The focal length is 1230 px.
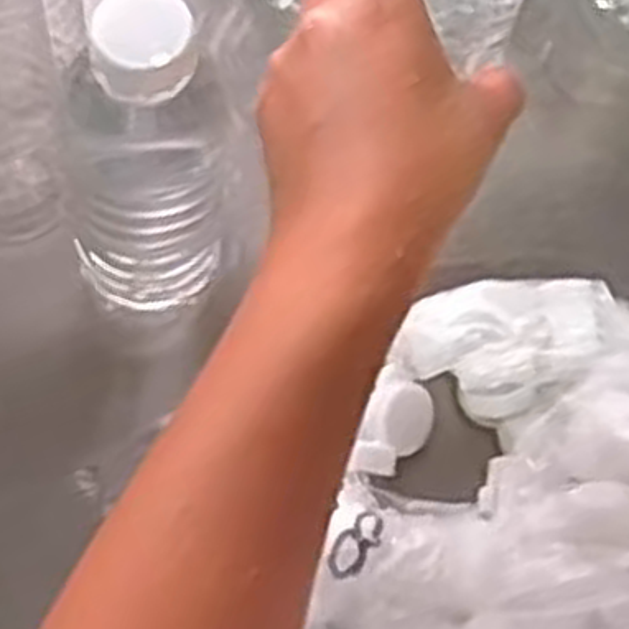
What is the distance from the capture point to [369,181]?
37.8 cm

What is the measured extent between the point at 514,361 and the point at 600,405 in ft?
0.136

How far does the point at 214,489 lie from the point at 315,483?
0.031 meters

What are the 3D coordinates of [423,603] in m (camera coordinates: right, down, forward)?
(0.039, 0.105, 0.465)

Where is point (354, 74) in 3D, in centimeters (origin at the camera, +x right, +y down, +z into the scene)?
(1.3, -7.7, 39.4)

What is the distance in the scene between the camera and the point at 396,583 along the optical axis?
18.28 inches

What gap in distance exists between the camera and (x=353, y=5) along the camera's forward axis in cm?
40.0

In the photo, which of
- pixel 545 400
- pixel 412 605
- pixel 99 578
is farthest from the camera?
pixel 545 400

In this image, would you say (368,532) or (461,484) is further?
(461,484)

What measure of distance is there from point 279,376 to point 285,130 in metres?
0.094

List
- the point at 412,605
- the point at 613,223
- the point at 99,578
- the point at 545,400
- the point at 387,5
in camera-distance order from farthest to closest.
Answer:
the point at 613,223, the point at 545,400, the point at 412,605, the point at 387,5, the point at 99,578

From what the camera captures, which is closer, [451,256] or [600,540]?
[600,540]

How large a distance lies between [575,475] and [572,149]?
0.548 feet

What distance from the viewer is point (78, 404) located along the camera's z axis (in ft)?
1.778

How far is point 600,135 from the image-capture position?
593 millimetres

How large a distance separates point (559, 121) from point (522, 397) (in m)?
0.152

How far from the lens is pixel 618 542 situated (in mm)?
480

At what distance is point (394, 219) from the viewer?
1.232 ft

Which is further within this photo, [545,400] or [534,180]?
[534,180]

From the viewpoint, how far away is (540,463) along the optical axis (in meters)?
0.508

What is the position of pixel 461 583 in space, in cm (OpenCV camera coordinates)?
(5.3, 9.7, 46.5)

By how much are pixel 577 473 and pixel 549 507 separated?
0.097ft

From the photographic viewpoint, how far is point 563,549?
47.5cm
